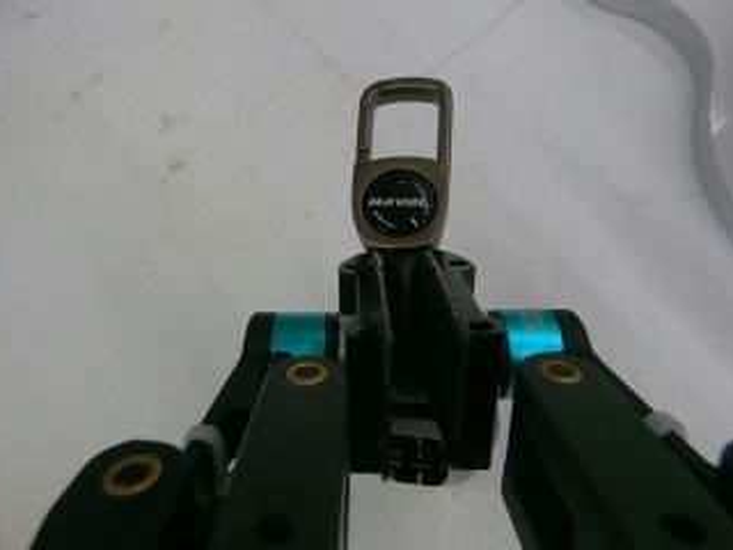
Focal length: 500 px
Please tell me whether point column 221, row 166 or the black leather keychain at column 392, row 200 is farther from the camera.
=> point column 221, row 166
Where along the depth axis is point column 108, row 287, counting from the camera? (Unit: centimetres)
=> 24.3
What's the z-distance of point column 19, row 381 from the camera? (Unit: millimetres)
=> 235
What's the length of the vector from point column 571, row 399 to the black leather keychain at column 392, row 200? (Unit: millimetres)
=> 68
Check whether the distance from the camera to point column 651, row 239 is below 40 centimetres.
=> yep
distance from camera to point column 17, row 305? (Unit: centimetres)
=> 25.0
